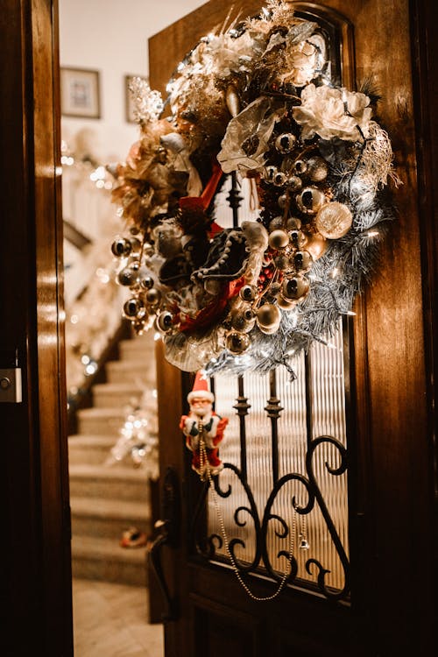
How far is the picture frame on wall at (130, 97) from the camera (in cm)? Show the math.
Endpoints: (135, 74), (135, 124)
Real span ≈ 39.8 cm
Apparent span = 124 - 74 = 50 px
Focal length ≈ 680 px
Depth = focal length × real span / apparent span = 680 × 39.8 / 50 = 541.3 cm
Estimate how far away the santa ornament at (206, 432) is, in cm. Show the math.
Endpoints: (194, 379), (221, 469)
Real span ≈ 23.7 cm
Apparent span = √((221 - 194)² + (469 - 379)²) = 94 px
Depth = focal length × real span / apparent span = 680 × 23.7 / 94 = 171.4 cm
